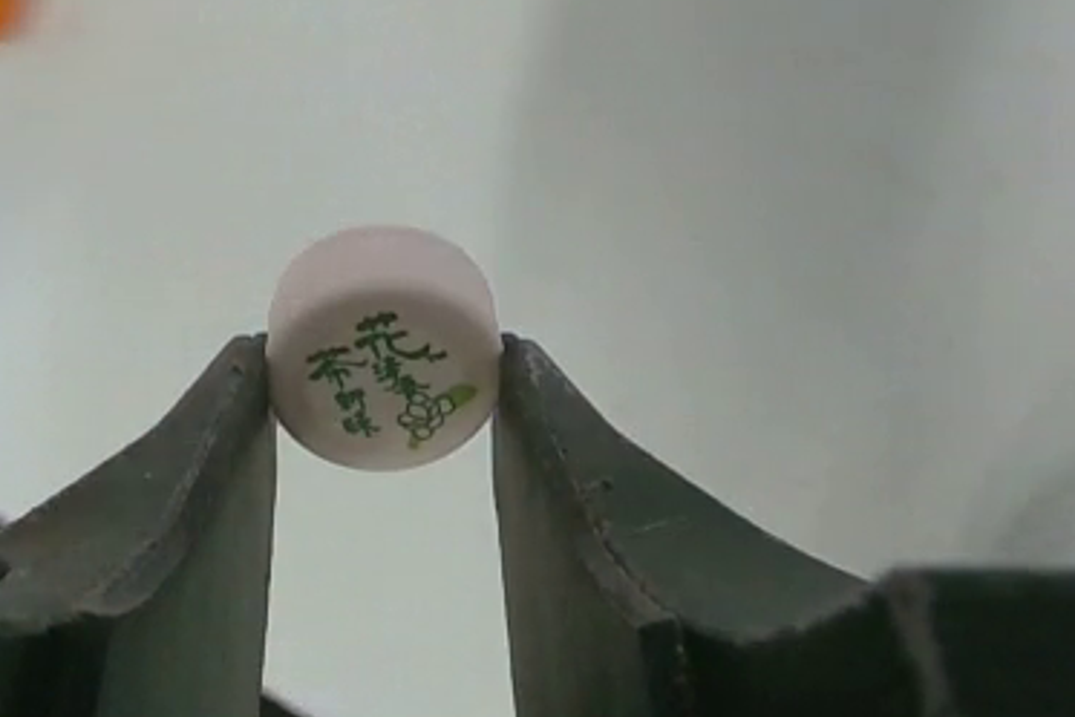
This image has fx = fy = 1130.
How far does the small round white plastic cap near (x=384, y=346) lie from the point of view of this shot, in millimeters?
About 136 mm.

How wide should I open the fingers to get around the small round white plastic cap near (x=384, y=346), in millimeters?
About 28 mm across.

